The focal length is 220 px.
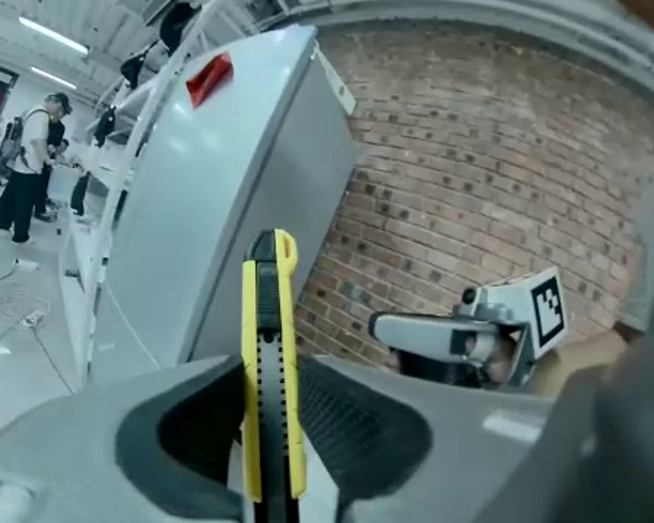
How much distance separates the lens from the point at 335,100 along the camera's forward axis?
552mm

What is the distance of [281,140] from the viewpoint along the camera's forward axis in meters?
0.423

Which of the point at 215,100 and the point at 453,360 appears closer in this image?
the point at 453,360

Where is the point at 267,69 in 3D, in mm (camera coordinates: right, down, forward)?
(-103, -410, 364)

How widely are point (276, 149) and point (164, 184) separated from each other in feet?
1.022

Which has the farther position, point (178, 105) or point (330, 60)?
point (330, 60)

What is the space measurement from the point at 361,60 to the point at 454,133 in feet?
2.169

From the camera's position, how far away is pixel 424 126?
2.766 feet

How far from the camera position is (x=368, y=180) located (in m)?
0.907

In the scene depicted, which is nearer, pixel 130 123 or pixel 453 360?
pixel 453 360

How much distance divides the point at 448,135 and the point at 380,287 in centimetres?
67.3

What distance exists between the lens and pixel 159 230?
16.95 inches

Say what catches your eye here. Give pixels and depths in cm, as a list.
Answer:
- knife (272, 377): 9.6 cm

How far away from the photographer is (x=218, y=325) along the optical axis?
1.544 feet

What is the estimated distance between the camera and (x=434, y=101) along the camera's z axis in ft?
2.725

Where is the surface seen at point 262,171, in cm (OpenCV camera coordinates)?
(-12.6, -18.3, 41.0)

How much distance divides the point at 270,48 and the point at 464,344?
0.623 meters

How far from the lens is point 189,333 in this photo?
39.3 centimetres
